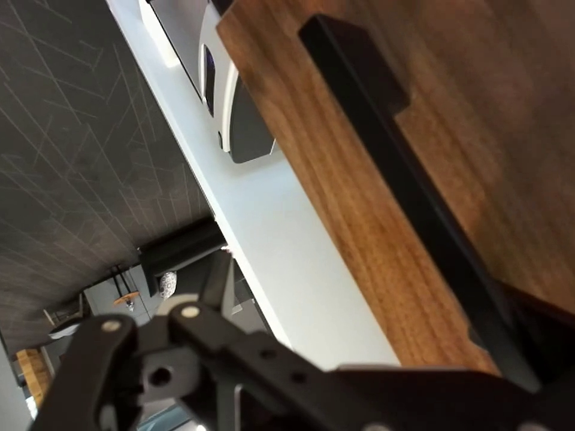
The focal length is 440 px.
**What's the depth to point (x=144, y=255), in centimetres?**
In camera coordinates, point (x=144, y=255) has a depth of 576.8 centimetres.

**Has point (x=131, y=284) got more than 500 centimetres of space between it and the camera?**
Yes.

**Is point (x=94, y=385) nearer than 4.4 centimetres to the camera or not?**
No.

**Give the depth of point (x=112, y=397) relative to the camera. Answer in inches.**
The z-distance from the camera to point (x=112, y=397) is 3.5 inches.

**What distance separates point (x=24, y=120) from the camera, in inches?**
Point (x=24, y=120) has a depth from the camera of 95.2 inches.

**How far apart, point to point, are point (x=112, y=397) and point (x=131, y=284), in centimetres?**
The 3D distance between point (x=112, y=397) and point (x=131, y=284) comes to 634.1 centimetres.

